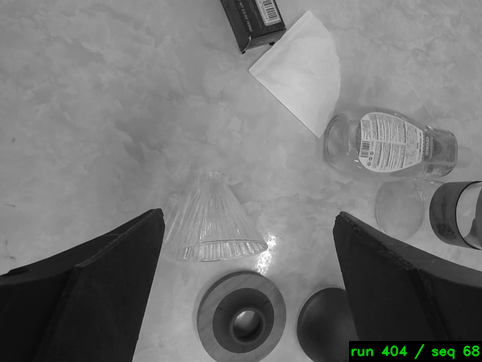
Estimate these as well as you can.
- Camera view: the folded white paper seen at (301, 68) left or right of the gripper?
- Right
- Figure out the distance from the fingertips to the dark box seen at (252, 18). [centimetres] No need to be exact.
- 24 centimeters
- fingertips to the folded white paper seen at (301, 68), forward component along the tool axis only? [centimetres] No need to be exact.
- 25 centimeters
